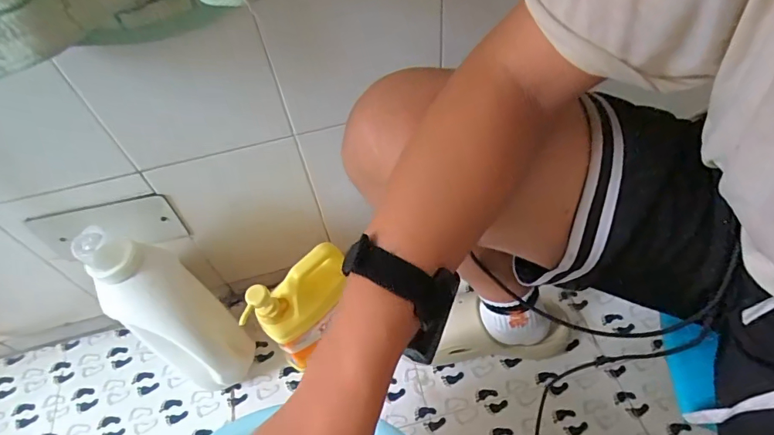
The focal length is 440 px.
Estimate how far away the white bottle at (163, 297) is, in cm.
57.8
